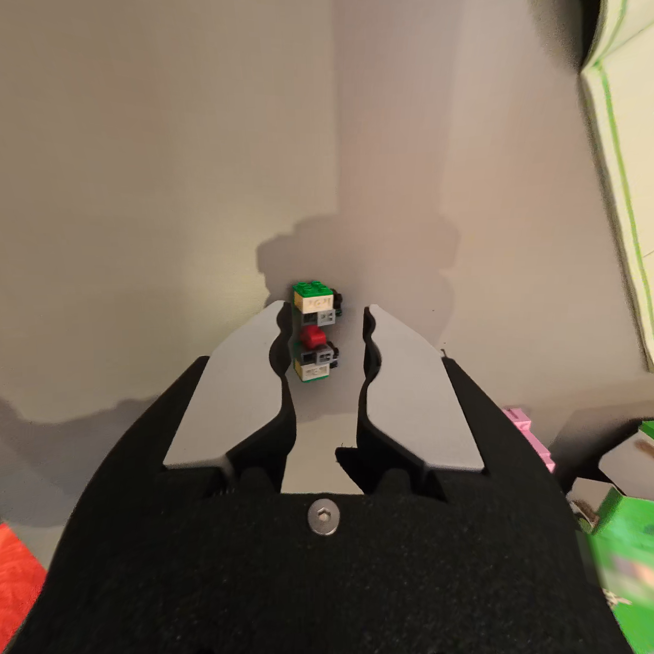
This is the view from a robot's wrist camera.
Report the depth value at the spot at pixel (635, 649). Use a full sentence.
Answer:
Looking through the camera, the spot at pixel (635, 649) is about 21.0 centimetres away.
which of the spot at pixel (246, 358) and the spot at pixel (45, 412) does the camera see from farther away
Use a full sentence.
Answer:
As for the spot at pixel (246, 358) and the spot at pixel (45, 412), the farther away is the spot at pixel (45, 412).
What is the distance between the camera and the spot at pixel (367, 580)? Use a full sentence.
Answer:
The scene depth at the spot at pixel (367, 580) is 4.2 centimetres.
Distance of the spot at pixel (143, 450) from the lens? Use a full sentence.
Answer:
The distance from the camera to the spot at pixel (143, 450) is 6.4 centimetres.
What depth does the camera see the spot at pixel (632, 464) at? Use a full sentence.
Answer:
The distance between the lens and the spot at pixel (632, 464) is 19.9 centimetres.
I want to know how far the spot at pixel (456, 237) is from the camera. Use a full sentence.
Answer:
The camera sees the spot at pixel (456, 237) at a depth of 14.4 centimetres.
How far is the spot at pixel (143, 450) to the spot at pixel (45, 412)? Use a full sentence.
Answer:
The 3D distance between the spot at pixel (143, 450) and the spot at pixel (45, 412) comes to 18.0 centimetres.
